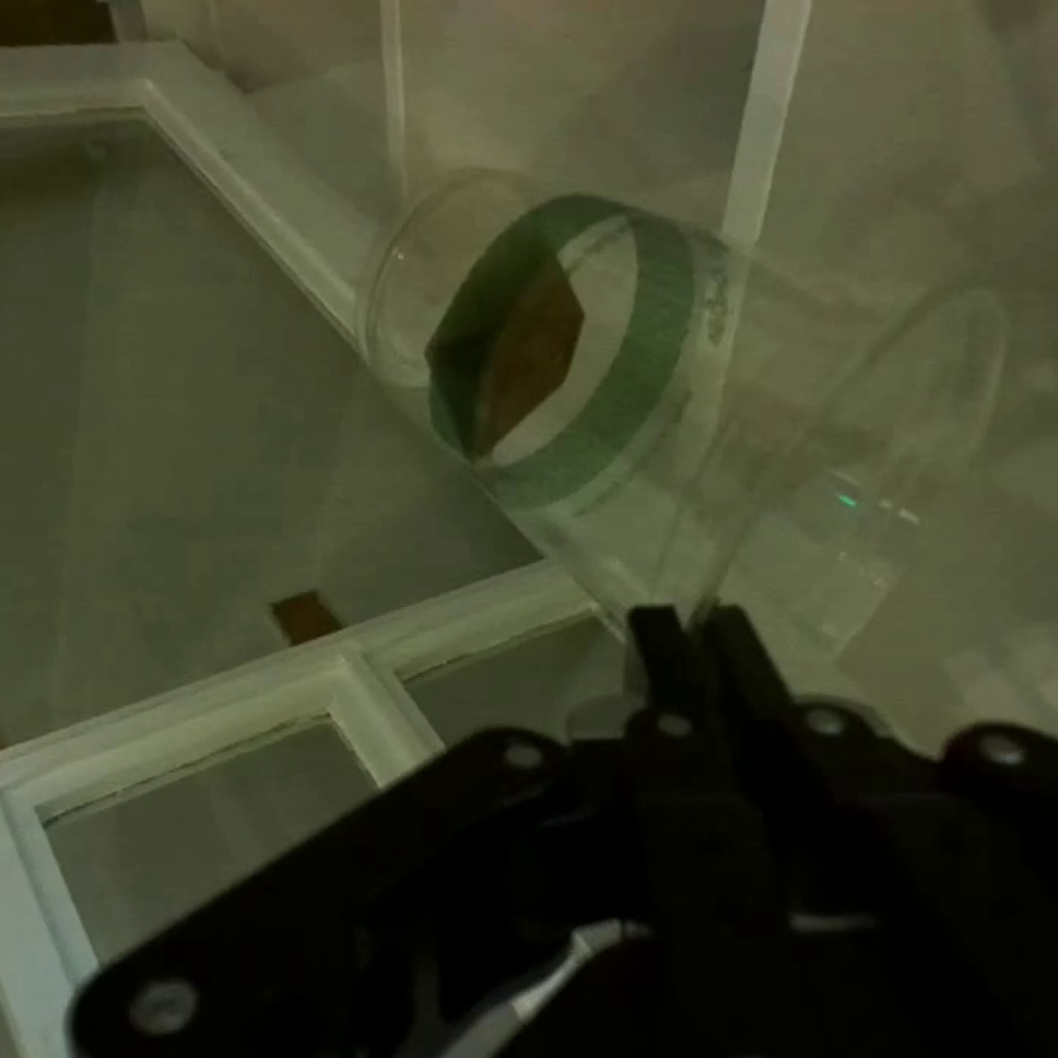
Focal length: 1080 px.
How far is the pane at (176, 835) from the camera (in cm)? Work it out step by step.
Actual size ≈ 10.1 cm
Edge pixels: (72, 896), (342, 740)
Apparent size = √((342 - 72)² + (896 - 740)²) = 312 px
Distance = focal length · actual size / apparent size = 1080 · 10.1 / 312 = 35.0 cm
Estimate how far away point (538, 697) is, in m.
0.43
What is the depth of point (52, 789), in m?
0.35
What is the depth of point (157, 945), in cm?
9.1
